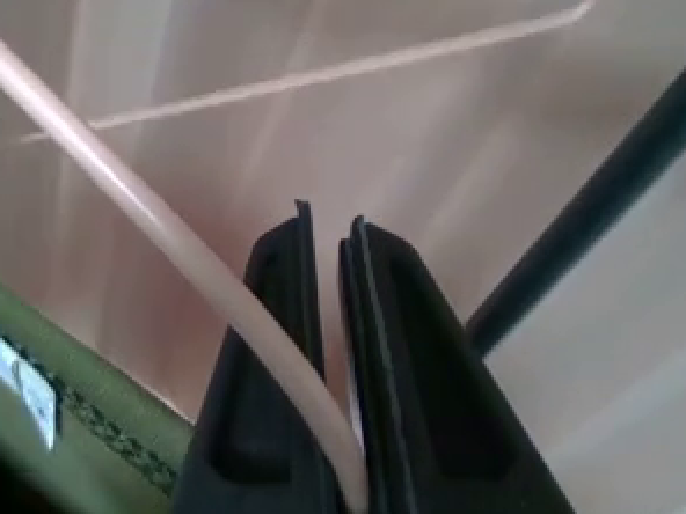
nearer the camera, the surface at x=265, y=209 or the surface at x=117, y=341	the surface at x=265, y=209
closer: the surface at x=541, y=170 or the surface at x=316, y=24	the surface at x=316, y=24
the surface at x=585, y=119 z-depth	0.655 meters
